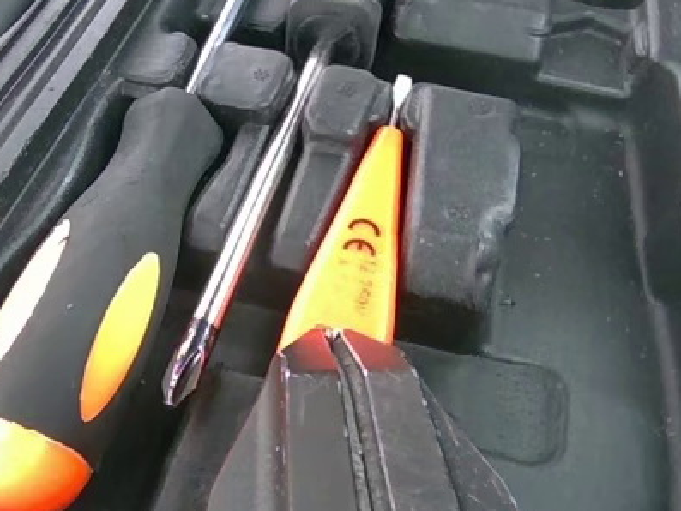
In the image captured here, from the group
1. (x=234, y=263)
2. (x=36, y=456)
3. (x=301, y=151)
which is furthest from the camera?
(x=301, y=151)

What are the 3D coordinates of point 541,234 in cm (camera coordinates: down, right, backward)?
(-0.4, 4.1, -14.3)

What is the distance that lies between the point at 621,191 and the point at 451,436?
2.88 inches

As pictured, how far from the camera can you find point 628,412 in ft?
0.39

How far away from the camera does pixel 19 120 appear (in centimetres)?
12.0

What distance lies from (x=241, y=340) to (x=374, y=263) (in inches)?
1.05

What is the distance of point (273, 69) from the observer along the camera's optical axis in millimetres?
142

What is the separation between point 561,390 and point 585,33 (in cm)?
9.4

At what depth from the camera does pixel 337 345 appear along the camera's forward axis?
0.418 feet

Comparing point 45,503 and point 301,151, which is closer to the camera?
point 45,503

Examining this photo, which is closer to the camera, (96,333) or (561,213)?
(96,333)

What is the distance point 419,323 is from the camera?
0.12m

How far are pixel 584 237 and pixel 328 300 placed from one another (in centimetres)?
6.3

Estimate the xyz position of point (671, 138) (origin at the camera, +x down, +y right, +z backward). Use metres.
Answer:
(-0.023, 0.067, -0.145)

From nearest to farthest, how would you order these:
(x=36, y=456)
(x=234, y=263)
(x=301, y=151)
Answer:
1. (x=36, y=456)
2. (x=234, y=263)
3. (x=301, y=151)

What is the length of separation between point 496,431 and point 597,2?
122 mm

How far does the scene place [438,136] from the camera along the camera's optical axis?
0.13m

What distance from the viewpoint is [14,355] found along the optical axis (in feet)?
0.30

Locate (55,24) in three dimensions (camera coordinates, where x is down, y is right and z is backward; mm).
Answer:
(-48, -59, -138)

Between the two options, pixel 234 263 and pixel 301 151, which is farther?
pixel 301 151

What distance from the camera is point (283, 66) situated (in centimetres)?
14.3

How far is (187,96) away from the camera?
0.13 meters

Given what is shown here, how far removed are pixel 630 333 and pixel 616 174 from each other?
0.04 m
